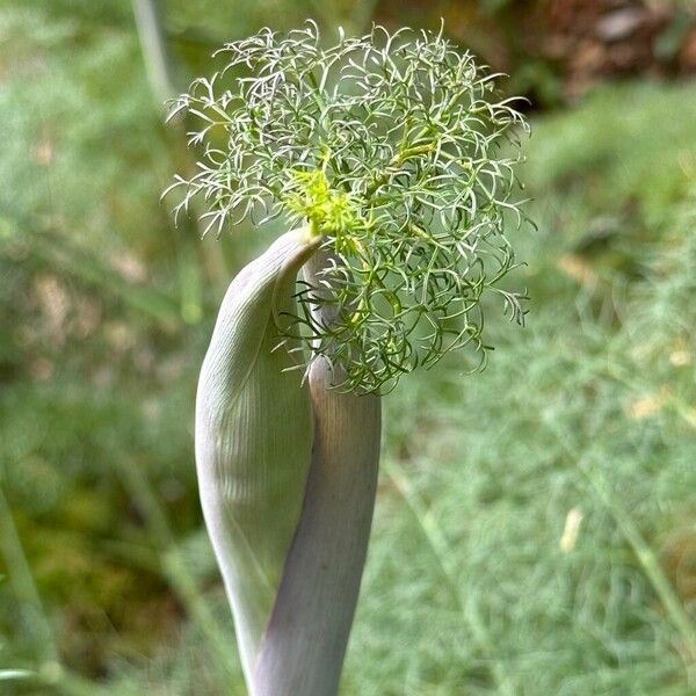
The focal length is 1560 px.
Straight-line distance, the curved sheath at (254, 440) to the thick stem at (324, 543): 37 mm.
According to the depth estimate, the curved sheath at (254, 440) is 346 mm from the camera.
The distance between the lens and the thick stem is 369 mm.
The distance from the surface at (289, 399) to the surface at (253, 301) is 30 mm.
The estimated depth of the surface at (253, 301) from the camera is 323 mm.
